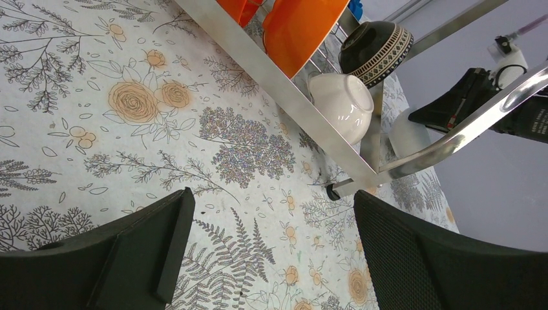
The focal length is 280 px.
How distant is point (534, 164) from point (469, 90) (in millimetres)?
409

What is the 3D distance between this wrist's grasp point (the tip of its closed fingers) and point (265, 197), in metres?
0.148

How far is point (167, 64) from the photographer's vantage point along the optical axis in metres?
0.269

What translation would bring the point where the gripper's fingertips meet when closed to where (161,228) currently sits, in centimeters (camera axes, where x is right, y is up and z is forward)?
(-4.2, -0.9, -4.1)

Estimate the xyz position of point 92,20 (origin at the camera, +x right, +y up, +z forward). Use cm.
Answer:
(-15.5, 11.7, 23.3)

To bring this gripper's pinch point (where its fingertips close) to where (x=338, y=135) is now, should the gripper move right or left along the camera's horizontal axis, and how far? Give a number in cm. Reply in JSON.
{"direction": "right", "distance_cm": 6.8}

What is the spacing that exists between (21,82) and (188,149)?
121 mm

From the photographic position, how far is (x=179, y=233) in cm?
12.7

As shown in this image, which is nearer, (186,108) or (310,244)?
(186,108)

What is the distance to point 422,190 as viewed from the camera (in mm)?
612

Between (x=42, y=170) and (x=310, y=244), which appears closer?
(x=42, y=170)

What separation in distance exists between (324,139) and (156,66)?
181 mm

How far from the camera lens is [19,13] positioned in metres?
0.198

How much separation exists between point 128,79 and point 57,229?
0.429ft

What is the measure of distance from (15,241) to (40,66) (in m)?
0.120

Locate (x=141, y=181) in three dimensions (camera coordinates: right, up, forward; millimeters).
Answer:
(-104, -18, 215)

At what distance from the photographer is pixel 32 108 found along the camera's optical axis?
0.602 ft

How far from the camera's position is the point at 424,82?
0.794m

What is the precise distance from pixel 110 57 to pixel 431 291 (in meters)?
0.270

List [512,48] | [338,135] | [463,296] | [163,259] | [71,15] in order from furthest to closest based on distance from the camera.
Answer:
1. [512,48]
2. [338,135]
3. [71,15]
4. [163,259]
5. [463,296]

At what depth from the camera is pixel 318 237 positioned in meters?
0.330

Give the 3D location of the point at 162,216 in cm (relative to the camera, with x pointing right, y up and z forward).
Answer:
(-4.4, -2.3, 10.9)

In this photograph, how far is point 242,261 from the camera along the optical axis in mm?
250

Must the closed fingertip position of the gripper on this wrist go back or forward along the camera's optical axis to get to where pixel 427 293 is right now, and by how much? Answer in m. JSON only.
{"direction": "back", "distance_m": 0.073}

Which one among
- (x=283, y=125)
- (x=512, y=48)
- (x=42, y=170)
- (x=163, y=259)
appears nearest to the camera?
(x=163, y=259)

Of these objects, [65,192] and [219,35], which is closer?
[65,192]

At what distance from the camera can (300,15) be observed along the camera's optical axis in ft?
0.838
